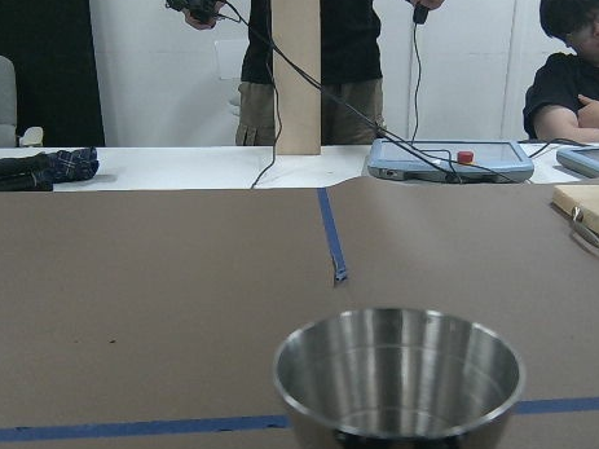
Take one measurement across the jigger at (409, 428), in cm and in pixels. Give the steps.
Real size ≈ 5.9 cm
Endpoints: (293, 428), (502, 428)
Size in the image = 502 − 293 = 209 px
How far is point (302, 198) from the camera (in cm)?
63.2
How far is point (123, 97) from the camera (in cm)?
237.1
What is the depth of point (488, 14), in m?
2.449
